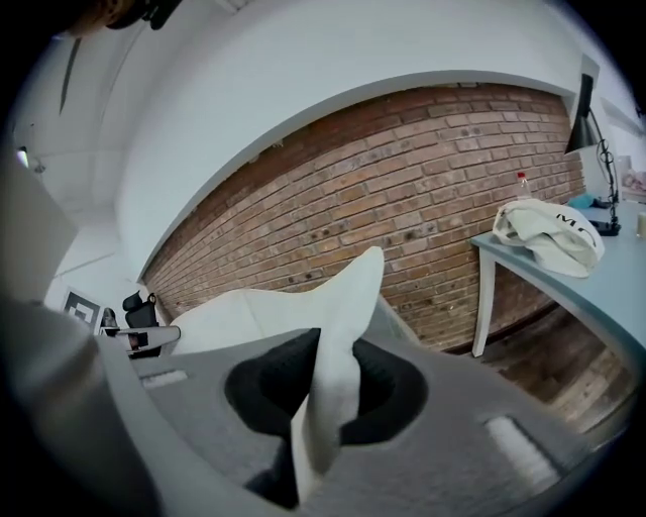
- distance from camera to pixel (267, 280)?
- The camera is 85.3 centimeters from pixel (267, 280).
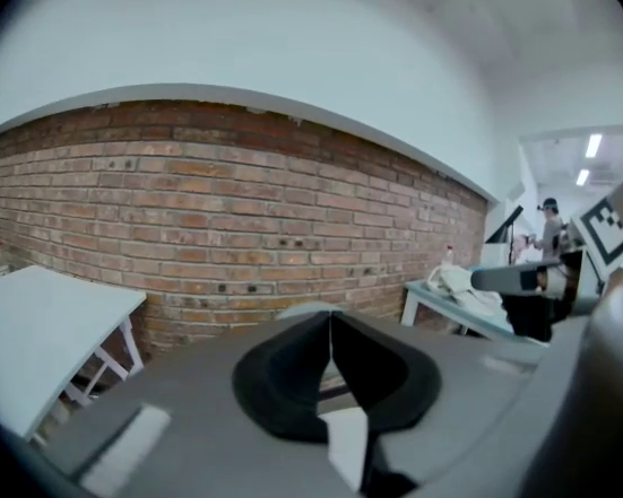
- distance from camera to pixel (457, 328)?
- The camera is 137.0 centimeters from pixel (457, 328).
